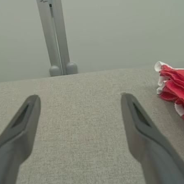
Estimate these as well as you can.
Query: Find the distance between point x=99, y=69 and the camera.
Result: 78.9 centimeters
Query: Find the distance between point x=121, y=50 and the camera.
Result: 75.3 centimeters
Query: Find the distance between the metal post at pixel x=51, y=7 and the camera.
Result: 64.0 centimeters
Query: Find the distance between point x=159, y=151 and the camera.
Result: 7.7 centimeters
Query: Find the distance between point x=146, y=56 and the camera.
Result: 77.9 centimeters
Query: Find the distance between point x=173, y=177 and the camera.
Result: 6.9 centimeters
